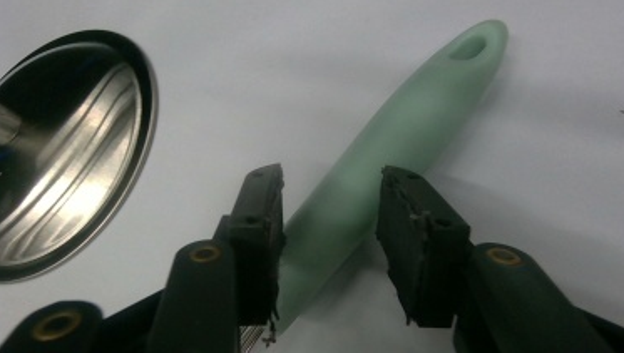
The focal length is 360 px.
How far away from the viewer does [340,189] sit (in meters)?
0.113

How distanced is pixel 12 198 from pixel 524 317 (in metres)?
0.222

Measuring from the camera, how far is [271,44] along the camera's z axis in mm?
170

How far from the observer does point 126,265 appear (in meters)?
0.152

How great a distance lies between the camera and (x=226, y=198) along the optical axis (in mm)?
149

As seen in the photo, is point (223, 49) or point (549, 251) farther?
point (223, 49)

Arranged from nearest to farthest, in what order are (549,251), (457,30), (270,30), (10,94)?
(549,251) < (457,30) < (270,30) < (10,94)

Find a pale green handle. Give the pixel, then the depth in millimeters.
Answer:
[392,139], 116 millimeters

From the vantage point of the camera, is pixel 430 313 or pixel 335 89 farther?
pixel 335 89

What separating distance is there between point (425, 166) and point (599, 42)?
0.242ft

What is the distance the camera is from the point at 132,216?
15.9cm

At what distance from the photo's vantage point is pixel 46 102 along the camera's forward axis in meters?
0.190

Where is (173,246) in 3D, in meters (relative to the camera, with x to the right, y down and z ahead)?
(-0.058, 0.029, 0.148)

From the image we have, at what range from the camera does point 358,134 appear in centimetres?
13.0

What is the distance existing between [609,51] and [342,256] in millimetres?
113

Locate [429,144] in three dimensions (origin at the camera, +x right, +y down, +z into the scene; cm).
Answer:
(3.8, -1.0, 12.0)

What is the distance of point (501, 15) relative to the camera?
142 millimetres

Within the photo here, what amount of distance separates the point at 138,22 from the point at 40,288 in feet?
0.490
